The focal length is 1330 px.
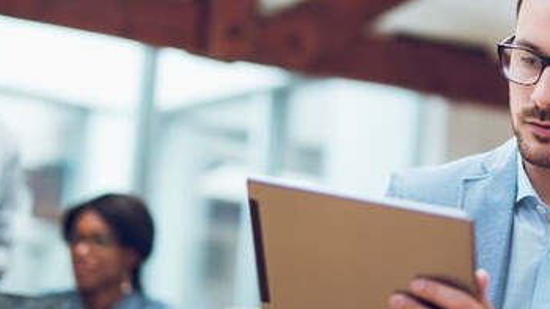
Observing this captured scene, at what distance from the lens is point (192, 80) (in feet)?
21.9

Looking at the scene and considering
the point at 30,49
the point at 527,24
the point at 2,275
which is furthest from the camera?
the point at 30,49

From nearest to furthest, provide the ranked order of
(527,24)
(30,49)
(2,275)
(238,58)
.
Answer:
(527,24) → (2,275) → (238,58) → (30,49)

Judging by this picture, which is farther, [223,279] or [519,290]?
[223,279]

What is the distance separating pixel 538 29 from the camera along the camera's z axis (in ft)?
5.33

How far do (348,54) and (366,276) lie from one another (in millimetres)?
4271

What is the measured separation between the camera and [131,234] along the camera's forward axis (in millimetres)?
3511

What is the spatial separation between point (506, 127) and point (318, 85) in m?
1.10

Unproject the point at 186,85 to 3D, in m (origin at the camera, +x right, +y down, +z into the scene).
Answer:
(-0.44, -0.34, 6.64)

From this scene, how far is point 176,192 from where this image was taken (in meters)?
6.69

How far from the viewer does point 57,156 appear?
6306 millimetres

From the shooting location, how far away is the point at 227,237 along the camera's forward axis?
22.4ft

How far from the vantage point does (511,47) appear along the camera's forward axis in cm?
164

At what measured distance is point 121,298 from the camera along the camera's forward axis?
3430 mm

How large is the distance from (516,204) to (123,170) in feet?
15.6

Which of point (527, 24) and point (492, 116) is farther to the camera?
point (492, 116)

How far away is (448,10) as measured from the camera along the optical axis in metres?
6.11

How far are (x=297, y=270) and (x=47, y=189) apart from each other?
4.96 metres

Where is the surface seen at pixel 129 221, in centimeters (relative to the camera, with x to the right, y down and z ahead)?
(-38, 18, 352)

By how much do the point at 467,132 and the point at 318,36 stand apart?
191 centimetres

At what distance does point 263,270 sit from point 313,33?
4.02 metres

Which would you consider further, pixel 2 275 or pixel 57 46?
pixel 57 46

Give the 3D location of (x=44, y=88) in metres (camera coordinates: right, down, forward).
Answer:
(-1.05, -0.30, 6.22)
